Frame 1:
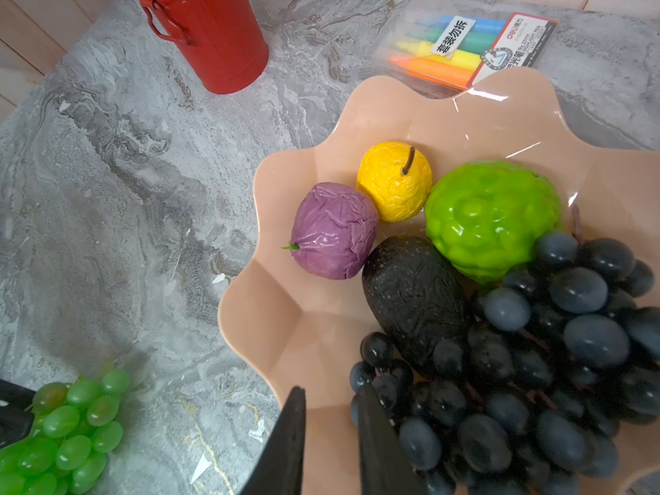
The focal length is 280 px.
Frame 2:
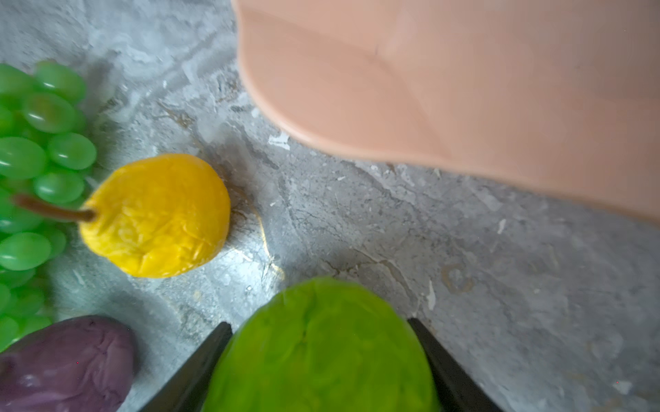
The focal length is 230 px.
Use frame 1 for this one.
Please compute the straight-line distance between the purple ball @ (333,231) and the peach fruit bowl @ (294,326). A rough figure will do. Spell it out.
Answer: seven centimetres
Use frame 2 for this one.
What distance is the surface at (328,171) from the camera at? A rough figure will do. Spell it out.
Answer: twelve centimetres
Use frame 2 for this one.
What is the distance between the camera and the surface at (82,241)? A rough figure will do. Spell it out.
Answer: fifteen centimetres
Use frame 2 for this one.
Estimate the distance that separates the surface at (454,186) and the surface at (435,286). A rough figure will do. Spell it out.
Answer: four centimetres
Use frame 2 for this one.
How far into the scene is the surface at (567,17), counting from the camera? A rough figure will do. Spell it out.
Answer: eight centimetres
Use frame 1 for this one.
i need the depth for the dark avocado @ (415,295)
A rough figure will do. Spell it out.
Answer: fifteen centimetres
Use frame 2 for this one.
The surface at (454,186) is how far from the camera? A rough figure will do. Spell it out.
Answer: ten centimetres
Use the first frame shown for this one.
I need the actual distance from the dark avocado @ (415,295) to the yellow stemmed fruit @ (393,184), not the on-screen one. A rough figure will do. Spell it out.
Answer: six centimetres
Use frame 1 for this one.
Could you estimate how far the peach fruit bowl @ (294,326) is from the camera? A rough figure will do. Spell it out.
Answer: nineteen centimetres
